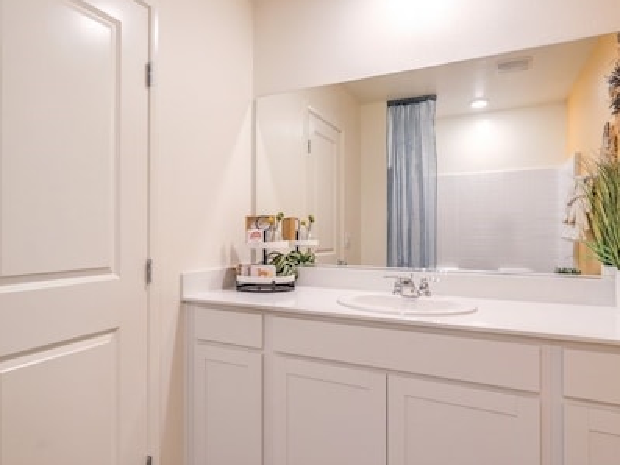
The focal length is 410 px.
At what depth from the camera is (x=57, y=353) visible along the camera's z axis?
1282mm

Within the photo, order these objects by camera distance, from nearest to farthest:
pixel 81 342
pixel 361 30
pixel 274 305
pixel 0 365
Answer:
pixel 0 365 → pixel 81 342 → pixel 274 305 → pixel 361 30

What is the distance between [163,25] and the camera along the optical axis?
1.70 m

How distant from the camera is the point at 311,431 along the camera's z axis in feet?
5.22

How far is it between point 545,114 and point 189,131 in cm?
154

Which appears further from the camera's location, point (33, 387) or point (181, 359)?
point (181, 359)

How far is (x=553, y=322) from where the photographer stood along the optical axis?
1.42m

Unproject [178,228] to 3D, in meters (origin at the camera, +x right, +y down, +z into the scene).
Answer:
(-0.60, -0.02, 1.80)

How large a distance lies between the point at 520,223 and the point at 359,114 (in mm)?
903

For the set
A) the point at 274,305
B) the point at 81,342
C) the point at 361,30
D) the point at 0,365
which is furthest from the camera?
the point at 361,30

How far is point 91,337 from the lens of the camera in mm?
1402

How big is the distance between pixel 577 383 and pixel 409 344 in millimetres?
458

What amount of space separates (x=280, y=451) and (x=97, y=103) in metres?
1.49

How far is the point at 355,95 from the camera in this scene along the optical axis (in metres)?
2.13

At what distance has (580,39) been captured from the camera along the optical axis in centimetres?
172

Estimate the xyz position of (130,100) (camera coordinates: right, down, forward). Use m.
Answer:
(-0.70, -0.51, 1.52)

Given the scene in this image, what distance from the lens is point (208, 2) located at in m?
1.97

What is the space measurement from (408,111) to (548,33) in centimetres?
62

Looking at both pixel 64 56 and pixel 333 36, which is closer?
pixel 64 56

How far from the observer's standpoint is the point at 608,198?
1.57m

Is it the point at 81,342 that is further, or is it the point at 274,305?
the point at 274,305

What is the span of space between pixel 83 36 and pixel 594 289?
213 cm

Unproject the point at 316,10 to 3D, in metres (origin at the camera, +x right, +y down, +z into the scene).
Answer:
(0.02, -1.21, 2.19)
